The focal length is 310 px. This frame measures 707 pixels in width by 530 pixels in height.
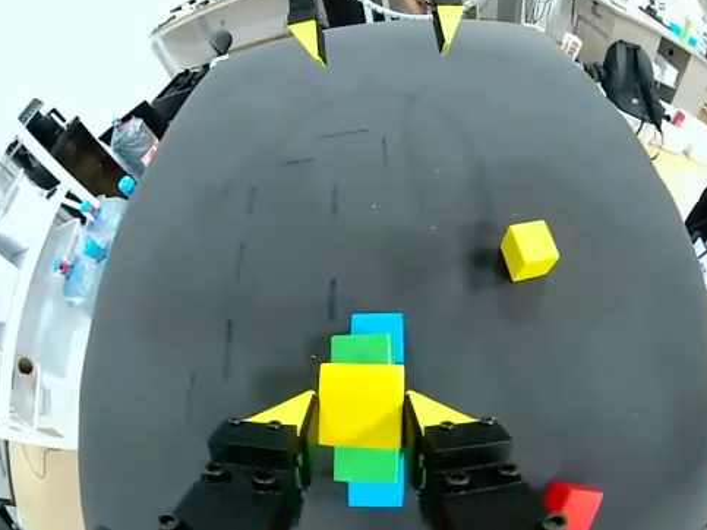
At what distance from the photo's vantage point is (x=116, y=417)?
0.670 feet

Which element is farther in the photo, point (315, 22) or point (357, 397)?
point (315, 22)

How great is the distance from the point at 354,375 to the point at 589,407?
0.576 ft

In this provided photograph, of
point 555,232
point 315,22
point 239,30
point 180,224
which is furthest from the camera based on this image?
point 239,30

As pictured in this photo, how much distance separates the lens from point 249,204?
0.924 ft

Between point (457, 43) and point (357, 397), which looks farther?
point (457, 43)

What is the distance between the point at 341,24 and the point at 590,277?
236.5 centimetres

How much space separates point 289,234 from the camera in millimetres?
256

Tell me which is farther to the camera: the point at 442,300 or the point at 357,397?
the point at 442,300

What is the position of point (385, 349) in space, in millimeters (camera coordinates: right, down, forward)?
(15, 40, 141)

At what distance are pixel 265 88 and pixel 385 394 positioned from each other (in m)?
0.44

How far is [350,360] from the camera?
14.1 cm

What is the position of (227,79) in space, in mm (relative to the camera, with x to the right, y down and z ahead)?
(-224, -331, 444)

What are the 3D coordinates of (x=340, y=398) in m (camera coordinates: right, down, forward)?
(-0.005, 0.052, 0.112)

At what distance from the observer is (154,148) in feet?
5.08

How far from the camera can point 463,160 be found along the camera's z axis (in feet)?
0.86

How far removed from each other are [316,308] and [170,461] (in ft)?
0.60

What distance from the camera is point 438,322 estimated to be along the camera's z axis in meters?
0.20

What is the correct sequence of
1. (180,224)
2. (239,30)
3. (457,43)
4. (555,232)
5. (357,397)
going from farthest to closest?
(239,30)
(457,43)
(180,224)
(555,232)
(357,397)

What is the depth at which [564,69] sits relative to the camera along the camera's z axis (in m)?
0.32

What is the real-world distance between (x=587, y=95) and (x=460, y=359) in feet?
1.34

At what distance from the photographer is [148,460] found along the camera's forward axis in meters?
0.18

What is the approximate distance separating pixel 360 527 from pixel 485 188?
0.913 feet
